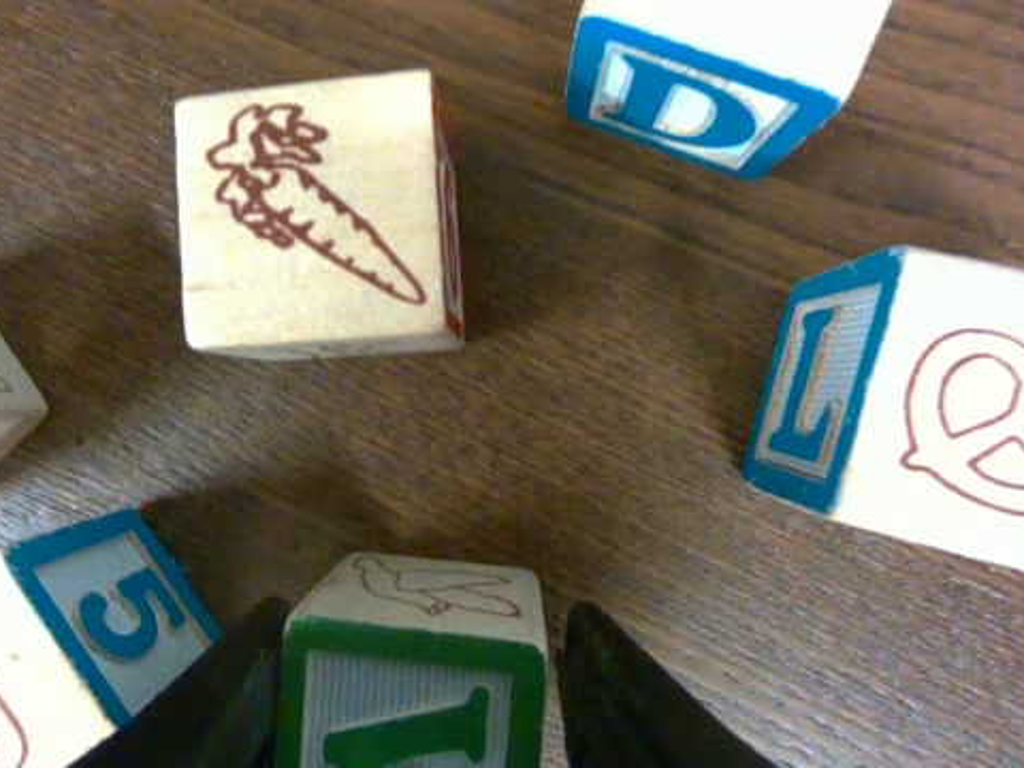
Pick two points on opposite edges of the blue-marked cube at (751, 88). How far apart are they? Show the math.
Actual span: about 3.6 cm
Edges: (568, 88), (852, 88)
Span in the image = 852 - 568 = 284 px
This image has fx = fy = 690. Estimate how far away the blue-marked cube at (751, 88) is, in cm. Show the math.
Distance = focal length * actual span / span in the image = 690 * 3.6 / 284 = 8.7 cm
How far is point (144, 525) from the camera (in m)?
0.112
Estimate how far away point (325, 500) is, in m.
0.111
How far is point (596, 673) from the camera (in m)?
0.078
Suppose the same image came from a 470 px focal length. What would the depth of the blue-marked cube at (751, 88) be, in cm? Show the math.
Distance = focal length * actual span / span in the image = 470 * 3.6 / 284 = 6.0 cm
